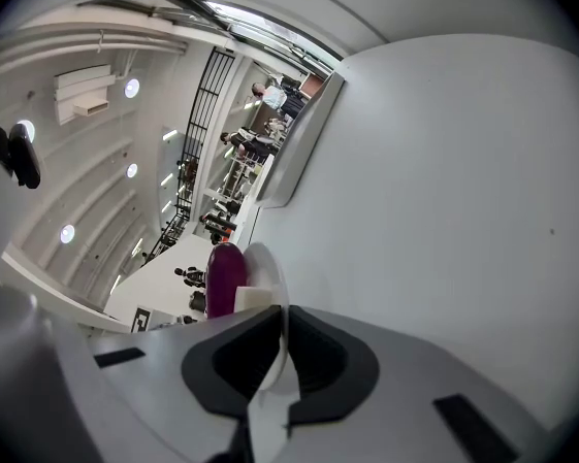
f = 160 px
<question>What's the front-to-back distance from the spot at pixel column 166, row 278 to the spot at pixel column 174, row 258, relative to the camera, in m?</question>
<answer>0.63 m.</answer>
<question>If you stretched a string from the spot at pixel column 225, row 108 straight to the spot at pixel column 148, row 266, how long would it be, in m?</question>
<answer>5.61 m.</answer>
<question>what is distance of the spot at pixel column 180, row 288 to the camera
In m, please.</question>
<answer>3.62 m.</answer>
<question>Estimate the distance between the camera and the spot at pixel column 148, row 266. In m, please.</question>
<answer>3.66 m.</answer>
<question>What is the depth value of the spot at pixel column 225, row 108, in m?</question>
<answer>4.04 m.</answer>
